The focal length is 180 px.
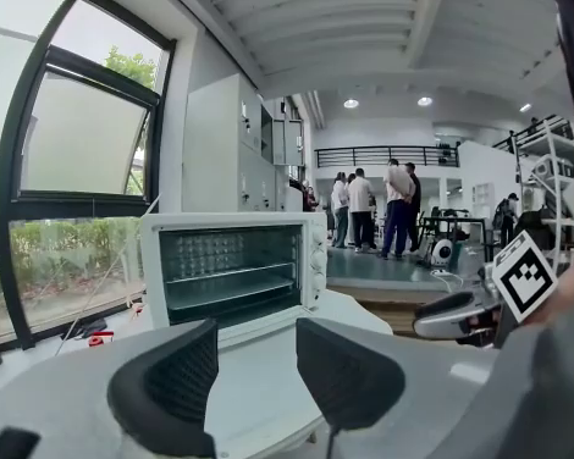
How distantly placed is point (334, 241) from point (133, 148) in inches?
157.85

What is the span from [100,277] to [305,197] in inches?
120.99

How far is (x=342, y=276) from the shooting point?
2.161 metres

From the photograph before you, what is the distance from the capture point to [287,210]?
178.7 cm

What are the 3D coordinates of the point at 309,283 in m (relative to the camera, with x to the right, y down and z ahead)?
(0.059, 0.138, 0.460)

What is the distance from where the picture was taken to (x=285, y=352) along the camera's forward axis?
320 millimetres

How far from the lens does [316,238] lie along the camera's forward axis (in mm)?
458

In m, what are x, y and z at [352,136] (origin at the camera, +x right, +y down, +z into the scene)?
(2.294, -3.171, 5.848)

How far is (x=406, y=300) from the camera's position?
160.2 centimetres

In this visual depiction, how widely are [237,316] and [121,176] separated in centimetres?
134.1

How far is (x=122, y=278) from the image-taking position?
947mm

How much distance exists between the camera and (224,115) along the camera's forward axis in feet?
2.974

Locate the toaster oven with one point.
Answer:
[230, 270]

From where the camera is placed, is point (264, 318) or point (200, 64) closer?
point (264, 318)

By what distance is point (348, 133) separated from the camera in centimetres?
587.4

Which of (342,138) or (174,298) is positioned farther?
(342,138)

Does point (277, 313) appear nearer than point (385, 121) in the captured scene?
Yes

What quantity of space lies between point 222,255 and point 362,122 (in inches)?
271.51
